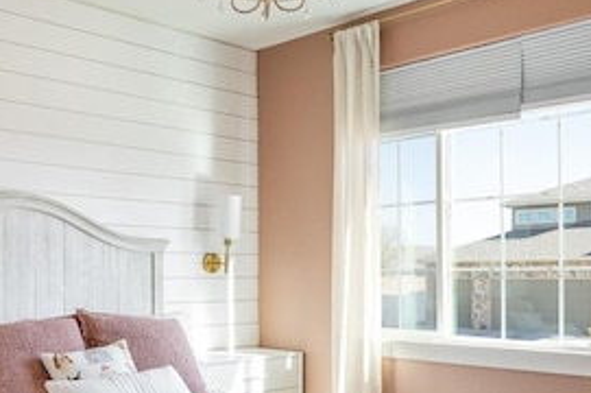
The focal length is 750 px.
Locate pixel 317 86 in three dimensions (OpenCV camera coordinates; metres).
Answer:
(0.12, -0.59, 4.26)

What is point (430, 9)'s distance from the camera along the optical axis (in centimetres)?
379

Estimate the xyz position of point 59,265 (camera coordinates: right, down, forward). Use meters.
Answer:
(-1.11, 0.33, 3.50)

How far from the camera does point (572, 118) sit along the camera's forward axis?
11.2ft

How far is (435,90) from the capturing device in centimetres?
376

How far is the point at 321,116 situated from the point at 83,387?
7.25 feet

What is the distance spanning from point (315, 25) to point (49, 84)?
1.45 meters

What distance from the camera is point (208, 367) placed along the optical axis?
361 centimetres

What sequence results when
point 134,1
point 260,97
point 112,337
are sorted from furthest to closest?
point 260,97 > point 134,1 > point 112,337

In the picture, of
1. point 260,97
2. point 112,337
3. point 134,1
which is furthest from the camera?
point 260,97

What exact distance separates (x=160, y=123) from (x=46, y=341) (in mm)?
1639

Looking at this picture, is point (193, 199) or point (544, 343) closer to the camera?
point (544, 343)

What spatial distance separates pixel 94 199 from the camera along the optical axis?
377 centimetres

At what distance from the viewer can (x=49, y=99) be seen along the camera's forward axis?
364 centimetres

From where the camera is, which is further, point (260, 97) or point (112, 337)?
point (260, 97)

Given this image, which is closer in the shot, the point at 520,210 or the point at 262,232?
the point at 520,210

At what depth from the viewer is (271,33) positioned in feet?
14.3

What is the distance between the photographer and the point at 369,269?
3785 millimetres

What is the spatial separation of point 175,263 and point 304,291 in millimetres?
733

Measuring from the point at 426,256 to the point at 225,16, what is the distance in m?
1.62

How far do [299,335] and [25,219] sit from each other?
1.62 m

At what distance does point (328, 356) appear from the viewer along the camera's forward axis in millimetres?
4014

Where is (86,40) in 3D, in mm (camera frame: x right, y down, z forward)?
(-1036, -755, 3815)
